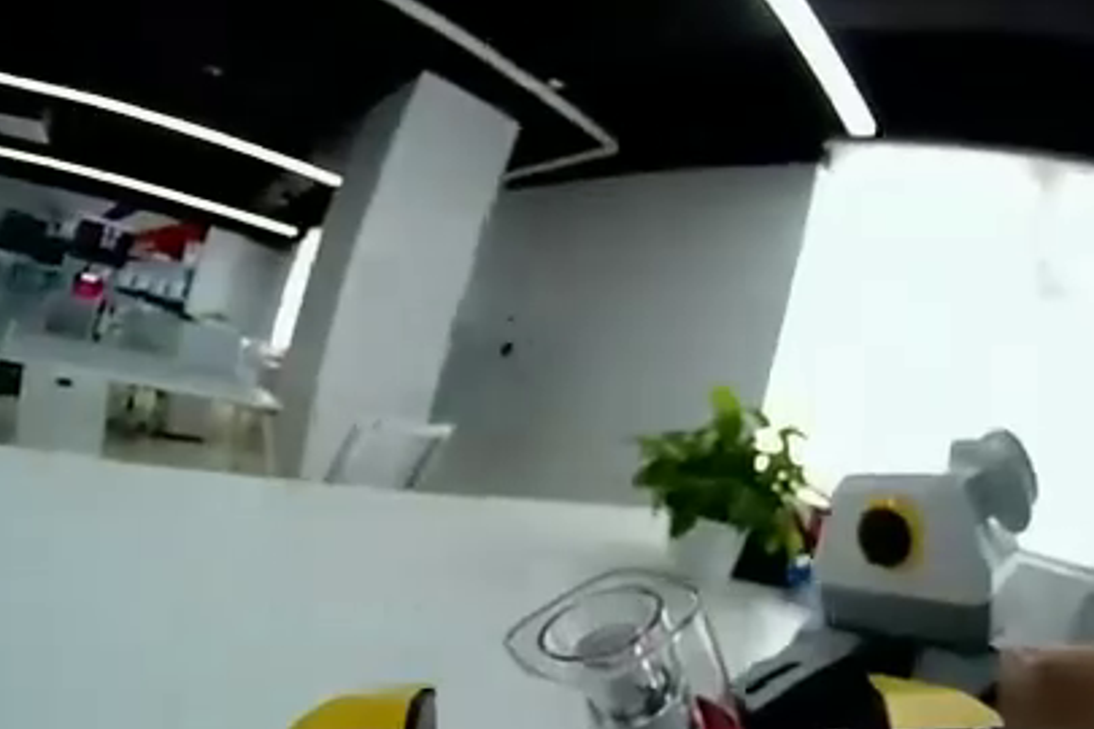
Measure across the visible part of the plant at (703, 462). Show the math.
Actual span ≈ 31.3 cm
Edges: (643, 452), (803, 479)
Span in the image = sqrt((803 - 643)^2 + (479 - 452)^2) = 162 px
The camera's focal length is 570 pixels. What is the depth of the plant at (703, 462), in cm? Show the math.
Distance from the camera = focal length * actual span / span in the image = 570 * 31.3 / 162 = 110.1 cm
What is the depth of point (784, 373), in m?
2.426
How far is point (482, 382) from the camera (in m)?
3.277
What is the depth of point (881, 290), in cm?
222.1
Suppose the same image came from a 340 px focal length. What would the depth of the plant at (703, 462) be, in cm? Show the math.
Distance from the camera = focal length * actual span / span in the image = 340 * 31.3 / 162 = 65.7 cm
